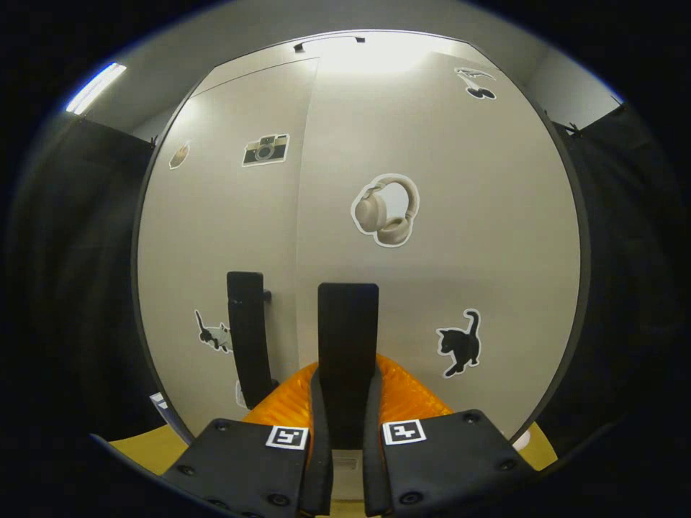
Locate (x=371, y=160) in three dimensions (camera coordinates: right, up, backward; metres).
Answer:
(0.019, 0.084, -0.157)

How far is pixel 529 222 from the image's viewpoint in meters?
0.143

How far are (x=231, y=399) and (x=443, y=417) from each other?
254 millimetres

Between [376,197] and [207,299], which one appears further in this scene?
[207,299]

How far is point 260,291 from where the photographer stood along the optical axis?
0.503 ft

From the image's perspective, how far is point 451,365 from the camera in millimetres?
142

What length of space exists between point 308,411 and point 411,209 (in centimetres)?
14.9

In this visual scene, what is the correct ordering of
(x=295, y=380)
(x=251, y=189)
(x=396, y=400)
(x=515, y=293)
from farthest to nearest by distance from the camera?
1. (x=251, y=189)
2. (x=515, y=293)
3. (x=295, y=380)
4. (x=396, y=400)

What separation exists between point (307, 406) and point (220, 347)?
16.6 centimetres

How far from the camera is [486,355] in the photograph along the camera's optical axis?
0.457ft

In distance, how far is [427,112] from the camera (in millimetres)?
157

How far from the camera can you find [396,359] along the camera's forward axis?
14.8 centimetres

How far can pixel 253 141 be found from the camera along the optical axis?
0.645 ft

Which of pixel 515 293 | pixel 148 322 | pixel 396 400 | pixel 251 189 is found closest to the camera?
pixel 396 400

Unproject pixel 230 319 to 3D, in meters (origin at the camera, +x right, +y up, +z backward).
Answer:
(-0.088, -0.053, -0.156)

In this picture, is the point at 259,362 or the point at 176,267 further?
the point at 176,267

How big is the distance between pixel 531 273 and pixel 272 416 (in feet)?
0.660

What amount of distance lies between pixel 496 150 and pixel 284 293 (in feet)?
0.769

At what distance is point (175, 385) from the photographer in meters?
0.219

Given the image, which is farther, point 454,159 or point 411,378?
point 454,159

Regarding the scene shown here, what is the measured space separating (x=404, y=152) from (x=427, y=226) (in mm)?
68

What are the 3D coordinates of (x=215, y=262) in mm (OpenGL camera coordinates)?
(-126, -3, -198)

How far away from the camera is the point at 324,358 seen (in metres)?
0.116
